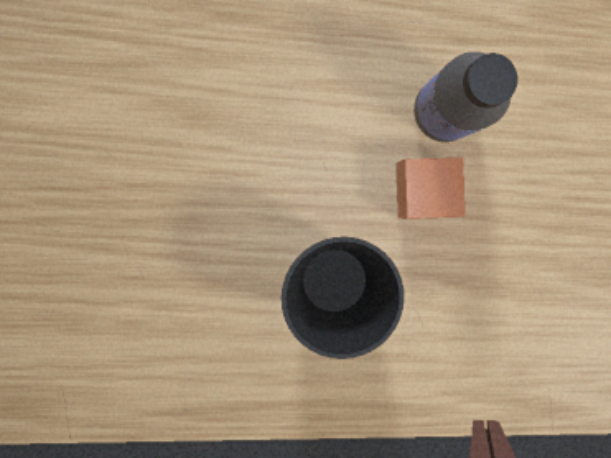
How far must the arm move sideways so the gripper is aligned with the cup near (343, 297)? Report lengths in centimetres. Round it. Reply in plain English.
Centering the tool tip on the cup near (343, 297) calls for a sideways translation of 7 cm to the left.

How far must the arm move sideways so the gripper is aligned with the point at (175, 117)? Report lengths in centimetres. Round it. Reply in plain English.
Centering the tool tip on the point at (175, 117) calls for a sideways translation of 19 cm to the left.

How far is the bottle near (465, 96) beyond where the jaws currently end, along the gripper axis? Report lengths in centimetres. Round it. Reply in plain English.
The axial distance from the jaws to the bottle near (465, 96) is 25 cm.

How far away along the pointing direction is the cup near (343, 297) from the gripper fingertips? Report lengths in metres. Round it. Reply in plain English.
The remaining forward travel before the fingers are even with the cup near (343, 297) is 0.30 m.

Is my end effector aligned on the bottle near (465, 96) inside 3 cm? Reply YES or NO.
NO.

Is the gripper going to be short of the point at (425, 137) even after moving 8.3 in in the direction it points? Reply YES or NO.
YES.

